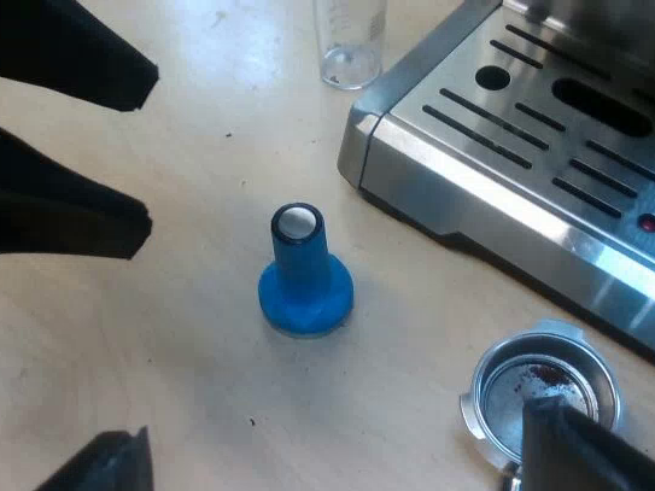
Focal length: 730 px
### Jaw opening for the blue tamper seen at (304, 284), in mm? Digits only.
44

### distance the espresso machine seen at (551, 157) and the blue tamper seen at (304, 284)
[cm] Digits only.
14

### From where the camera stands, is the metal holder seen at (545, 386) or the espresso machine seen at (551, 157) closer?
metal holder

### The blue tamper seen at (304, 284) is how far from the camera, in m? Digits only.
0.36

